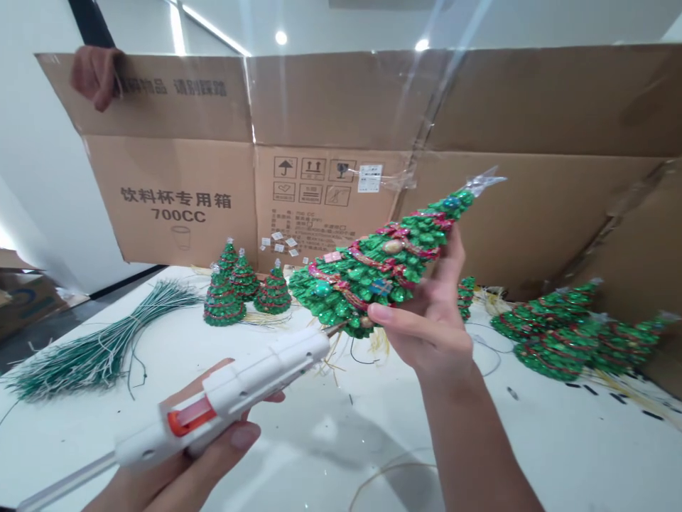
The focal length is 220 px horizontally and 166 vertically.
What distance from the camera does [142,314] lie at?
17.21 inches

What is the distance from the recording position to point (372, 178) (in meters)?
0.553

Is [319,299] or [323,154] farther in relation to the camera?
[323,154]

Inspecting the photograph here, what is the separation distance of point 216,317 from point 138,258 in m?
0.507

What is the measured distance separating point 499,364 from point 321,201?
2.049 ft

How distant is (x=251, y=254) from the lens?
0.689 metres

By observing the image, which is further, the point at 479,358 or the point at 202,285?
the point at 202,285

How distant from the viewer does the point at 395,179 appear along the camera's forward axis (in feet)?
1.789

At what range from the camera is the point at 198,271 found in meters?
0.681

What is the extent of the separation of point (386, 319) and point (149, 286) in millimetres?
697

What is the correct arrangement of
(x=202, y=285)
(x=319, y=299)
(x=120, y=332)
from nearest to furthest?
(x=319, y=299) < (x=120, y=332) < (x=202, y=285)

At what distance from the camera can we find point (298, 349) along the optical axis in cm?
13.0

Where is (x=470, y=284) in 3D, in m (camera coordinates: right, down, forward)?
(0.306, 0.092, 0.597)

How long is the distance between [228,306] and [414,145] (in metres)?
0.627

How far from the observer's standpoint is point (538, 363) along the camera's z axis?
1.725 ft

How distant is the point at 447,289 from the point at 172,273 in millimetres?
739

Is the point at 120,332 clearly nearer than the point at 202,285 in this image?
Yes

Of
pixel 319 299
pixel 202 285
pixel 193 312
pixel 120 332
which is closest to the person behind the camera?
pixel 319 299

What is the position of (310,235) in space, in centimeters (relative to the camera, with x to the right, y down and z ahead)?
(-9.2, -8.1, 64.2)

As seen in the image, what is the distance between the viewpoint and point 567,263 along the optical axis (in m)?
0.700

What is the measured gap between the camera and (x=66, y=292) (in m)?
1.251

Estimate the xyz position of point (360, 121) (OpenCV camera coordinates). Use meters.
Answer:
(0.039, -0.376, 0.479)

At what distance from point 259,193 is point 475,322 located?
2.443 feet
